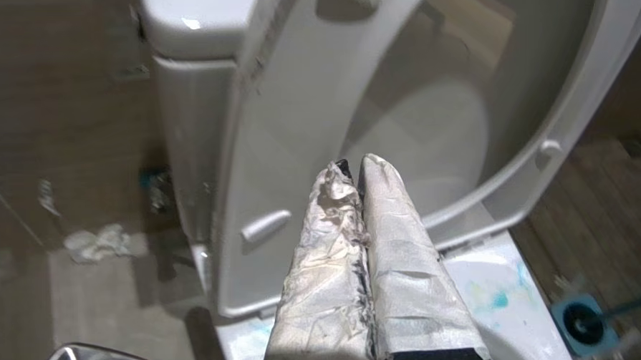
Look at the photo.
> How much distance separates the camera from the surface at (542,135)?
Around 45.0 centimetres
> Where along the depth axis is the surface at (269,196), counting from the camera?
Around 36.3 centimetres
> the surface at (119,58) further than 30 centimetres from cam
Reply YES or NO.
YES
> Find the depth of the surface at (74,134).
Around 70.5 centimetres
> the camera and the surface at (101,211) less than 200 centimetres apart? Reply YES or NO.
YES
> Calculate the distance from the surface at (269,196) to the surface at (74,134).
Around 48.6 centimetres
